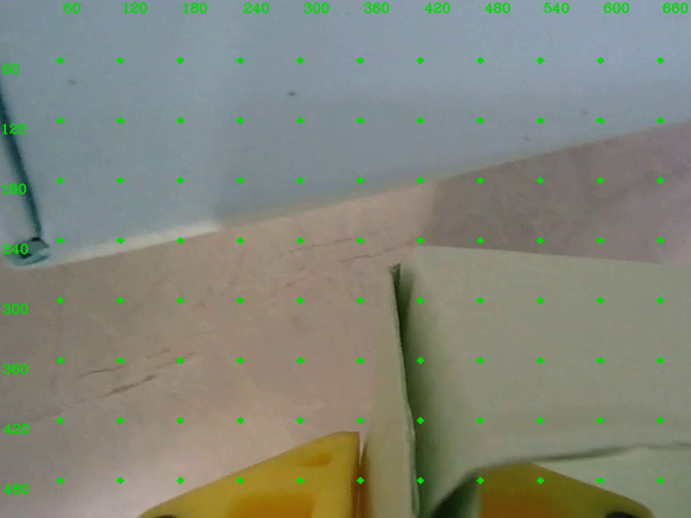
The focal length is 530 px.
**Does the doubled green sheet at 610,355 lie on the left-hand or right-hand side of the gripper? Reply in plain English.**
The answer is right.

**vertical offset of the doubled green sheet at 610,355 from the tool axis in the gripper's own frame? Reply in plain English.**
That's 3.7 cm up, gripper frame.

